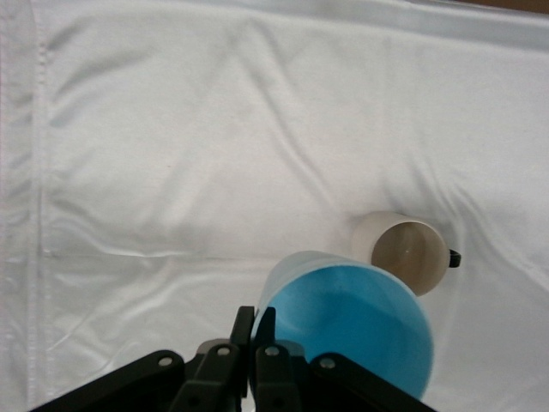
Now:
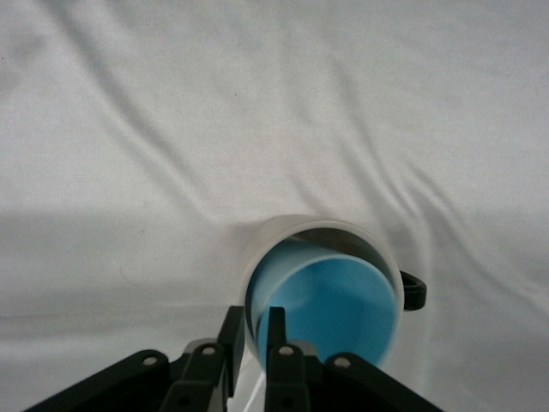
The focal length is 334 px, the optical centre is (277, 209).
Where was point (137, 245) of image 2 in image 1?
[294, 223]
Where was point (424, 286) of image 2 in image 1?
[459, 255]
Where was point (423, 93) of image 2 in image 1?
[468, 141]
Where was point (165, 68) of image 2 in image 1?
[318, 123]
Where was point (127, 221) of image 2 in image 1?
[290, 209]
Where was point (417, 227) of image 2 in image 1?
[457, 223]
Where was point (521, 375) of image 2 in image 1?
[515, 318]
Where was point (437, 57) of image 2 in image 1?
[479, 119]
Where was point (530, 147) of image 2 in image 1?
[535, 176]
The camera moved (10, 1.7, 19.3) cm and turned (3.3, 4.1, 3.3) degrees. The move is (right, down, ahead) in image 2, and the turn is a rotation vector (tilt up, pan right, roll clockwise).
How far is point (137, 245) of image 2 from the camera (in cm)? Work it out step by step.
In image 1: (294, 223)
Lens distortion: small
Without the rotation = (294, 223) rotated by (-3.3, -4.1, -3.3) degrees = (271, 242)
Shift in x = 271 − 137 = 134 px
Pixels from centre = 271 − 277 = -6 px
Depth = (focal length × move right − pixels from centre × move ahead) ÷ shift = (334 × 10 − (-6) × 19.3) ÷ 134 = (3340 − (-115.8)) ÷ 134 = 3455.8 ÷ 134 = 25.8 cm
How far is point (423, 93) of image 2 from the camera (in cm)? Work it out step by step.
In image 1: (468, 141)
Lens distortion: small
Without the rotation = (468, 141) rotated by (-3.3, -4.1, -3.3) degrees = (432, 153)
Shift in y = 153 − 93 = 60 px
Pixels from centre = 153 − 209 = -56 px
Depth = (focal length × move down − pixels from centre × move ahead) ÷ shift = (334 × 1.7 − (-56) × 19.3) ÷ 60 = (567.8 − (-1080.8)) ÷ 60 = 1648.6 ÷ 60 = 27.5 cm
